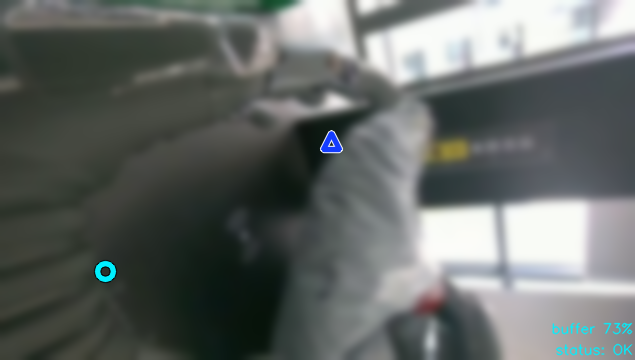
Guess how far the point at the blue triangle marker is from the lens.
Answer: 44.3cm
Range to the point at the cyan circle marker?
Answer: 20.8cm
